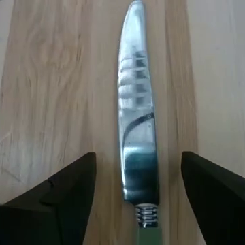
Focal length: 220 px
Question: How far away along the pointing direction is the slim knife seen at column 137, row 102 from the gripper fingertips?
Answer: Close to 1.5 centimetres.

